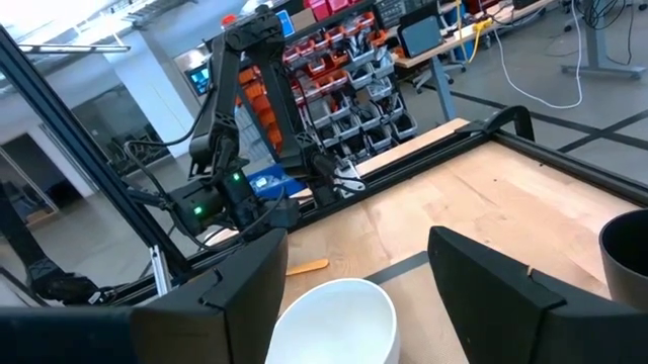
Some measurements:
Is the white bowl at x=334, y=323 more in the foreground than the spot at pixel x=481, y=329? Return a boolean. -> False
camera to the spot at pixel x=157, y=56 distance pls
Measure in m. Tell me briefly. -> The depth is 4.74 metres.
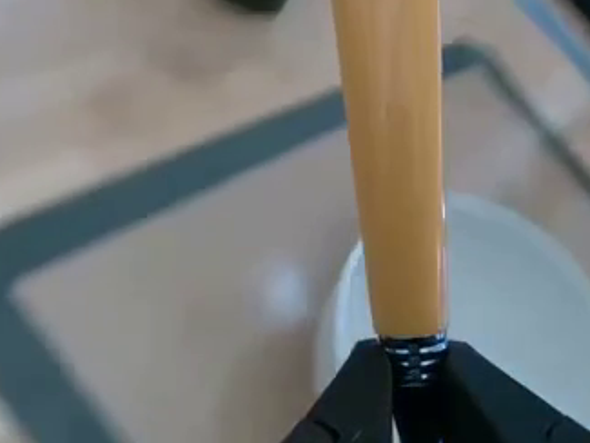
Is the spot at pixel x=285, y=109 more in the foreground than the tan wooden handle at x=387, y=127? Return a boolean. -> False
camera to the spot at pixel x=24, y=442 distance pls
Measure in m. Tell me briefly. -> The depth is 0.21 metres.
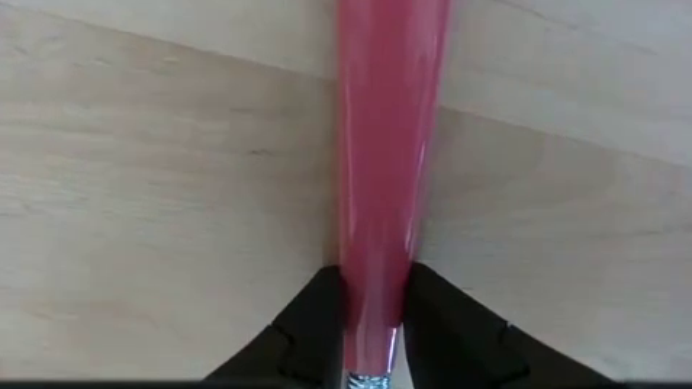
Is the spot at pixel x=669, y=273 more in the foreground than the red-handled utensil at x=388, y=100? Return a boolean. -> False
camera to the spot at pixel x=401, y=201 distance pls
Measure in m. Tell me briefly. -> The depth is 0.10 metres.
